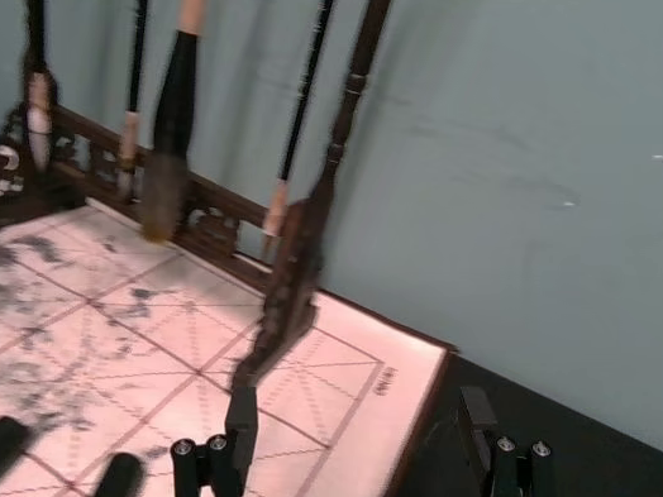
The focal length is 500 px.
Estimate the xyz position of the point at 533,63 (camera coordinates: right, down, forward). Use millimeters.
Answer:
(138, -127, 338)

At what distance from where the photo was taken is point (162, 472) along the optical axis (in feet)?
0.876

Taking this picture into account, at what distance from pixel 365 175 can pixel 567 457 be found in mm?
259

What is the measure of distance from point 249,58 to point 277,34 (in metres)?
0.032

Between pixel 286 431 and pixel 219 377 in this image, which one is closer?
pixel 286 431

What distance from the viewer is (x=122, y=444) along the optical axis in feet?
0.900

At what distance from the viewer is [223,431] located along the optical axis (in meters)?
0.298

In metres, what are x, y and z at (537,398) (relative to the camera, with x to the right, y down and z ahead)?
(0.166, 0.122, 0.399)

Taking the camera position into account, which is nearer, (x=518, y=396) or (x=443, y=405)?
(x=443, y=405)

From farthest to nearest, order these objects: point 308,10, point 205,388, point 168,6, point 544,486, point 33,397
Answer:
1. point 168,6
2. point 308,10
3. point 205,388
4. point 33,397
5. point 544,486

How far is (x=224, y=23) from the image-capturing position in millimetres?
409

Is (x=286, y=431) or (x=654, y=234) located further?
(x=654, y=234)

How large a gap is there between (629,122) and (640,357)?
18.2 cm

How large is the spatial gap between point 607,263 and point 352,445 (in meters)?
0.229

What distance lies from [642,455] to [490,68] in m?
0.310

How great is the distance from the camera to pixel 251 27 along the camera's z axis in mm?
401

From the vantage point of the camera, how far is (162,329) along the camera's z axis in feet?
1.169

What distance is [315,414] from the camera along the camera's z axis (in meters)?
0.327

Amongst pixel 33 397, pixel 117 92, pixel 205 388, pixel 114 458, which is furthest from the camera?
pixel 117 92

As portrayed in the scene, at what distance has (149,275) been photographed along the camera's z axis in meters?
0.404

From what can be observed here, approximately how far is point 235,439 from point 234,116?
344 mm

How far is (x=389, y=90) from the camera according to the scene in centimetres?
37.9

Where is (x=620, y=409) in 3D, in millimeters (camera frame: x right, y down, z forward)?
(236, 131, 402)
